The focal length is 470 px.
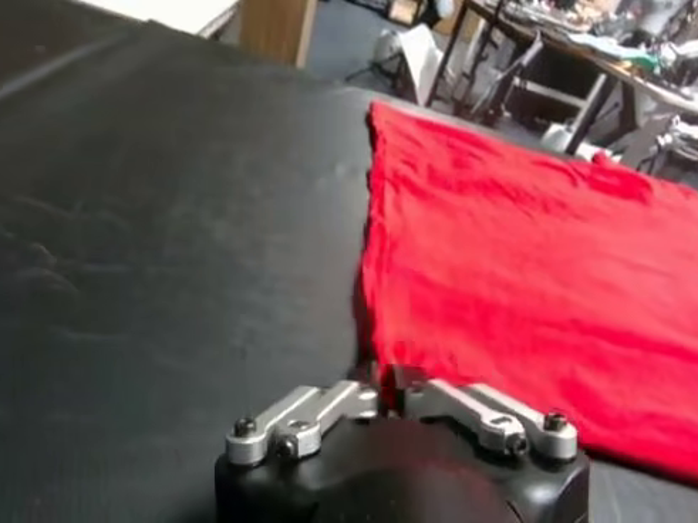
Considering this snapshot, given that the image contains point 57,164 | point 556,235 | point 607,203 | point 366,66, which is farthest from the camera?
point 366,66

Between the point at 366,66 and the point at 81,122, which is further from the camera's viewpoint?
the point at 366,66

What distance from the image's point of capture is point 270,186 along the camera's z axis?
13.24 inches

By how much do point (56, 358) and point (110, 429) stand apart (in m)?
0.04

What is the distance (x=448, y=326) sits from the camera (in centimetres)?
26.3

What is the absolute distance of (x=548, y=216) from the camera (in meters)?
0.42

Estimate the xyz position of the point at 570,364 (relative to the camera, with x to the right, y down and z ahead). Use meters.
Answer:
(0.129, 0.060, 0.266)

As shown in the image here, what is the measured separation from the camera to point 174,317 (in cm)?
22.1

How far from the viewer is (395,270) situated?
28.9cm

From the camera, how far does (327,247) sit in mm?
297

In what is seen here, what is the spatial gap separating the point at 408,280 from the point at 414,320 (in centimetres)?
3.4

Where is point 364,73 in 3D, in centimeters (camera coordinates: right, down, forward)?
(11.8, -140.3, 347.7)

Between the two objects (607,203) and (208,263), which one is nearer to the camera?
(208,263)

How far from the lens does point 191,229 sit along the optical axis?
275mm

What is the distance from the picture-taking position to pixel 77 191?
0.27m

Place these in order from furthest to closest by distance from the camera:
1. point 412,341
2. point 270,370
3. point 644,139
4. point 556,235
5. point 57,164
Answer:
point 644,139 > point 556,235 > point 57,164 > point 412,341 > point 270,370

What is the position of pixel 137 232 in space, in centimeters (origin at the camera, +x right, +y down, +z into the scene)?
(-11.6, -1.6, 25.9)

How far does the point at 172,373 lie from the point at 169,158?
0.18 meters

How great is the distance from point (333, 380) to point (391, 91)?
3370 mm

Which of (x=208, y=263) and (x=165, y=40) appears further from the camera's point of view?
(x=165, y=40)

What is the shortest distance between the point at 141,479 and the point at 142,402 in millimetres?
31

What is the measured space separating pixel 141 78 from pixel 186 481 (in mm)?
364

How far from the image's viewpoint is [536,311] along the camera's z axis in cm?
29.6
